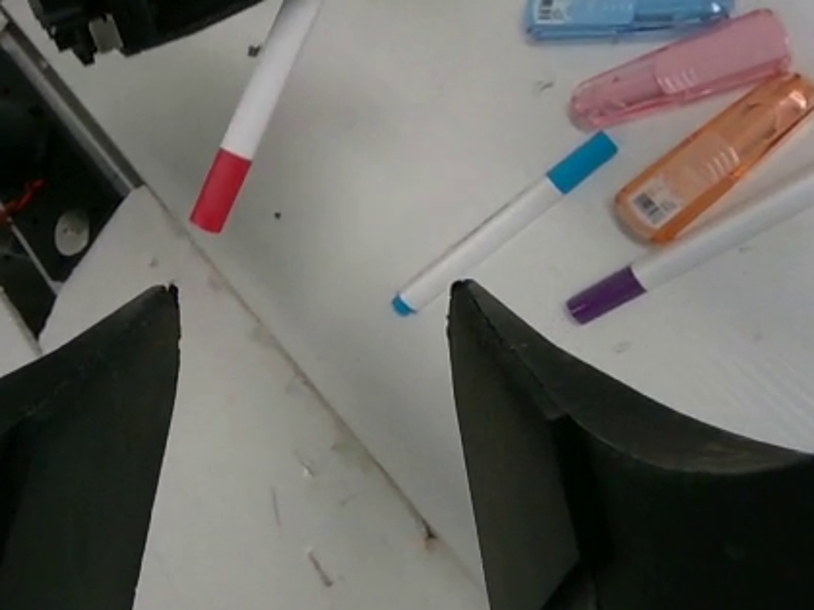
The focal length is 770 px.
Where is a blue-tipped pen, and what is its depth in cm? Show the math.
Pixel: (502, 227)
Edges: (396, 313), (614, 138)
Size in the image = √((614 - 396)² + (313 - 138)²) = 280 px
Actual size ≈ 12.4 cm
Depth = focal length · actual size / size in the image = 770 · 12.4 / 280 = 34.1 cm
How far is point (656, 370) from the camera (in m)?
0.303
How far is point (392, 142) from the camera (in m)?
0.384
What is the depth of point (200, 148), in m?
0.448
